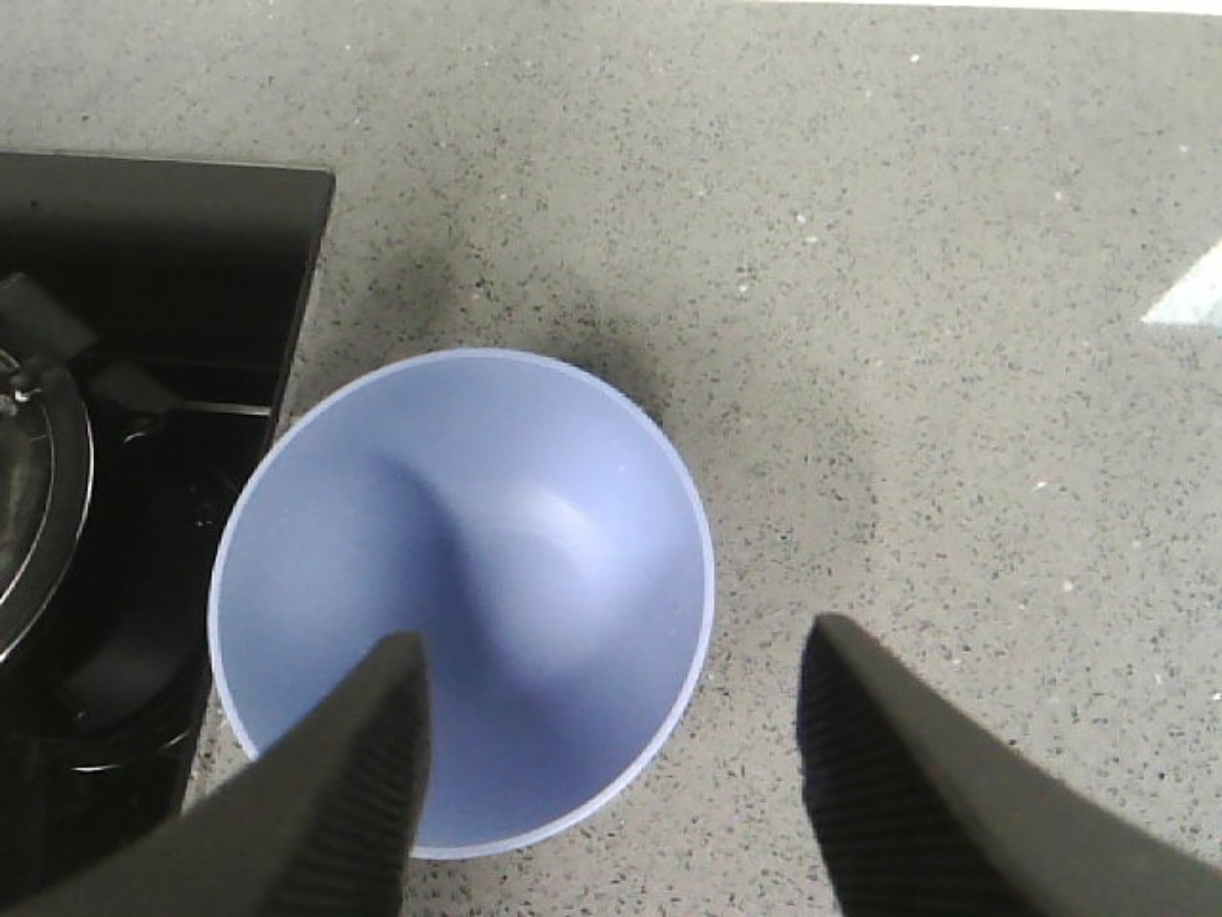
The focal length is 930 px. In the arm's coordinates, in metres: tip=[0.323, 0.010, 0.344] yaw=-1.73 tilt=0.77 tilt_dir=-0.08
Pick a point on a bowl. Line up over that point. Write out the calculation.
Bowl: pixel (482, 501)
Going straight down, the gripper lands at: (679, 786)
Gap right in the image: about -0.067 m
Gap up in the image: about 0.100 m
Image right, in the arm's axes = (cos(yaw), sin(yaw)) = (cos(-1.73), sin(-1.73)) = (-0.159, -0.987)
Image up, in the arm's axes = (-sin(yaw), cos(yaw)) = (0.987, -0.159)
Move = gap right * image right + gap up * image up = -0.067 * (-0.159, -0.987) + 0.100 * (0.987, -0.159) = (0.109, 0.050) m
New position = tip + move = (0.323, 0.010) + (0.109, 0.050) = (0.432, 0.060) m
Distance to move = sqrt(0.109^2 + 0.050^2) = 0.120 m
Lined up before the move (within 0.02 m)? 0.120 >= 0.02, so no
